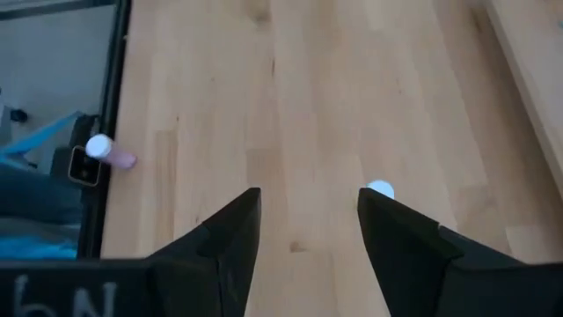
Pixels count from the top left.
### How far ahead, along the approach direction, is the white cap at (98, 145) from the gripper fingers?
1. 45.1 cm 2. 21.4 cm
2

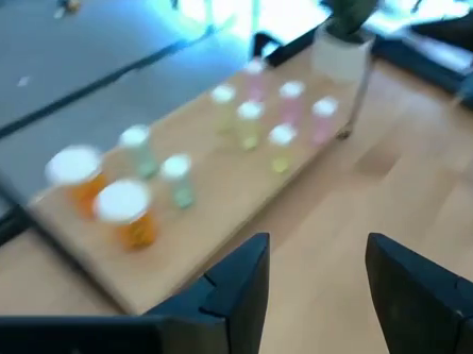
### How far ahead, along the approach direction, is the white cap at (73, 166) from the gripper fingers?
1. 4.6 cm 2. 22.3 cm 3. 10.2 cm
2

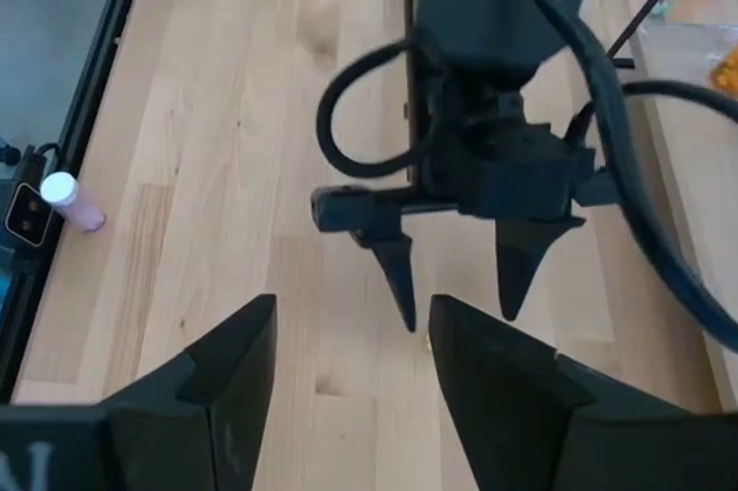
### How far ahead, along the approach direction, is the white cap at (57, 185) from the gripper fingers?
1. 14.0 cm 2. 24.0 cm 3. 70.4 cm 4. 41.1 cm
2

